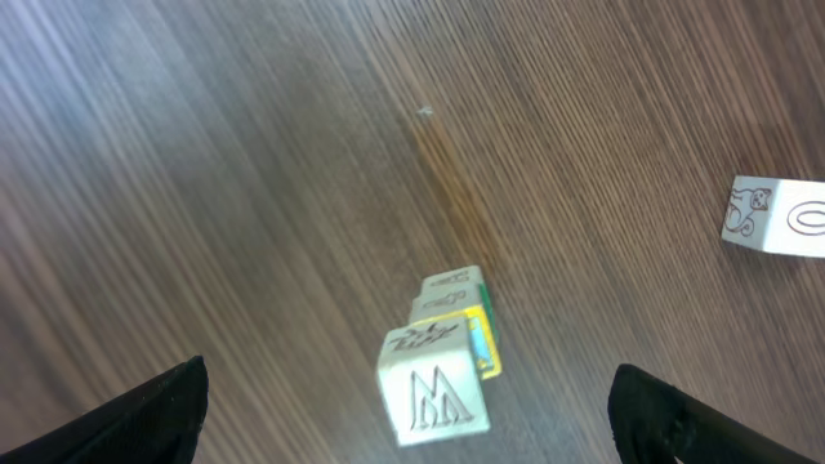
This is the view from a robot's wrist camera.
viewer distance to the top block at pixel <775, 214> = 16.9 cm
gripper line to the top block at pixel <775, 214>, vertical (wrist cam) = up by 0.7 cm
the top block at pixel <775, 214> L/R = right
